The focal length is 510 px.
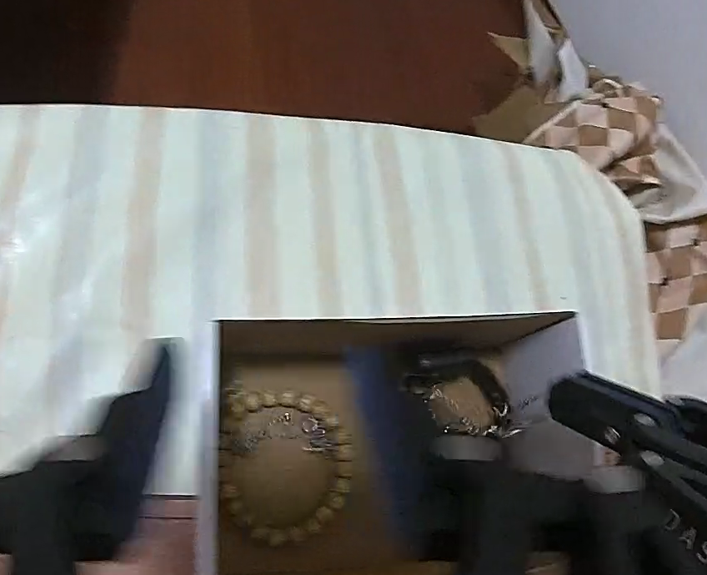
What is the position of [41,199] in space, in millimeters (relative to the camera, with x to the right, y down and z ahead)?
(-172, -46, 242)

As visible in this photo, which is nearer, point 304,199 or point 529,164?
point 304,199

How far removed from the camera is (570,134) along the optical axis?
2.214ft

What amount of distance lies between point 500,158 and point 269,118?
16.5cm

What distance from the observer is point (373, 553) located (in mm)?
244

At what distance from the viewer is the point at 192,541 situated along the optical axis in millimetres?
220

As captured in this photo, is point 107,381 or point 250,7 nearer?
point 107,381

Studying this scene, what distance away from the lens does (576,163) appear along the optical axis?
37.2 cm

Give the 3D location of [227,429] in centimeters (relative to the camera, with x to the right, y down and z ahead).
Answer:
(-5.8, 7.0, 23.5)

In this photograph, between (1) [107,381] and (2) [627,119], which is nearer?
(1) [107,381]

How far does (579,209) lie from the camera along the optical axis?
1.154 feet

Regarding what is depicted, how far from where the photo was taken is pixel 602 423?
6.61 inches

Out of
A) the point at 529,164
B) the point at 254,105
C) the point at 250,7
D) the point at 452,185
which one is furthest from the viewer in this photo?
the point at 250,7

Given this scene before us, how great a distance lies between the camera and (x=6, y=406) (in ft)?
0.68

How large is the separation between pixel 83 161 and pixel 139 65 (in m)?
0.66

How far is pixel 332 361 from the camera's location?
0.27 m

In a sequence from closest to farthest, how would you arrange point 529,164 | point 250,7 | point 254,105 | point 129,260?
point 129,260 → point 529,164 → point 254,105 → point 250,7

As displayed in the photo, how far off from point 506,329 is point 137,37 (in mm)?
873

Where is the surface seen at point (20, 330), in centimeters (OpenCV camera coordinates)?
(-16.7, 2.7, 22.0)

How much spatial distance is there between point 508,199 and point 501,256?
0.146ft

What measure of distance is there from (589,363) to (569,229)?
5.56 inches

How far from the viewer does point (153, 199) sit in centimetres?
26.4

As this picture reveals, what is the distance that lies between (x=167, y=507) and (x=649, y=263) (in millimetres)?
754
